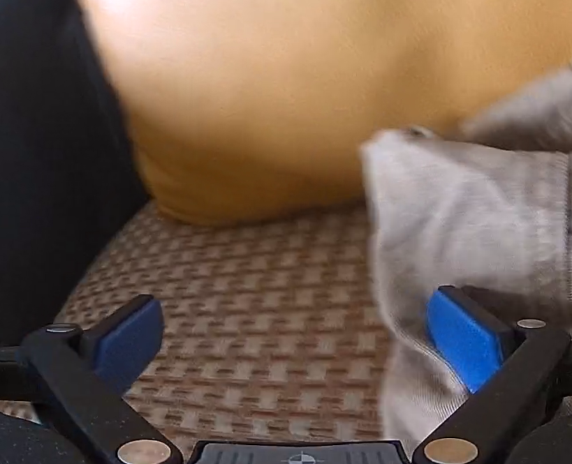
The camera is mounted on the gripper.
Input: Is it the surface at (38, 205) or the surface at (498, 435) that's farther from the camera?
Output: the surface at (38, 205)
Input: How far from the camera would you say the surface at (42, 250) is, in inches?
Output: 12.8 inches
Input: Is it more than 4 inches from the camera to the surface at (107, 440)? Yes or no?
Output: no
